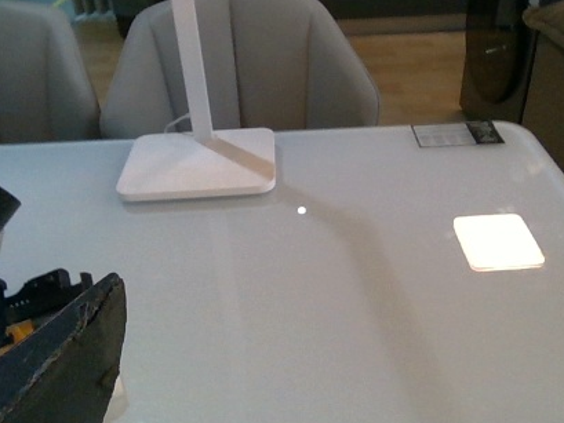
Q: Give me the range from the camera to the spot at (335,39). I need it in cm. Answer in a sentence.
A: Along the camera's viewing axis, the spot at (335,39) is 102.8 cm out.
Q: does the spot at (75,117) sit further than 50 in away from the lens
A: nope
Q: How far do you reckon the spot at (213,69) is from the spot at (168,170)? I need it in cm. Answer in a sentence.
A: In the real scene, the spot at (213,69) and the spot at (168,170) are separated by 35.0 cm, point to point.
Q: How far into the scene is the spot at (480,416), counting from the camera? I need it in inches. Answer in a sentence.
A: In camera coordinates, the spot at (480,416) has a depth of 19.0 in.
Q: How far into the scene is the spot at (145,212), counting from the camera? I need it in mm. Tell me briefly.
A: The spot at (145,212) is at a depth of 751 mm.
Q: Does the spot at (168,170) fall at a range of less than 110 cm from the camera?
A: yep
